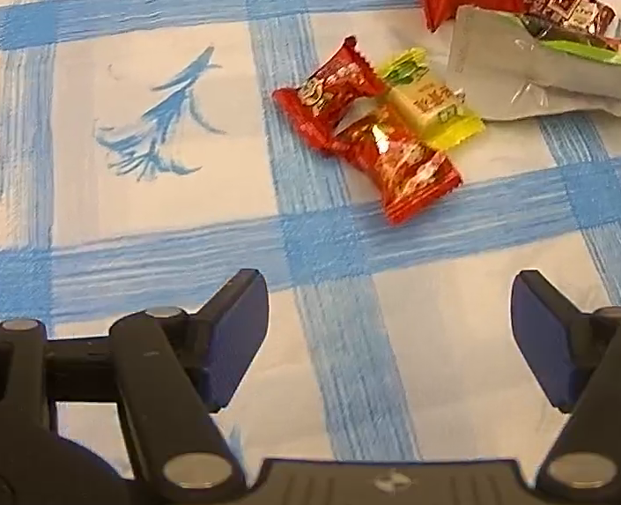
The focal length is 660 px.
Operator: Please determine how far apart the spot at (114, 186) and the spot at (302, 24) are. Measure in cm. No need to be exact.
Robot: 11 centimeters
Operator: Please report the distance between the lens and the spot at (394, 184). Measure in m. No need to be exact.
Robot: 0.23 meters
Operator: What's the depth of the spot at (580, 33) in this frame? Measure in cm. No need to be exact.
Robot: 24 centimeters
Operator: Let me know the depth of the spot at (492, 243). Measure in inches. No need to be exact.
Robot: 9 inches
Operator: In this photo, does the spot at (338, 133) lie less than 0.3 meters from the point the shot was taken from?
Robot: yep
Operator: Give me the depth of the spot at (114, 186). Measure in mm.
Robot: 240 millimeters
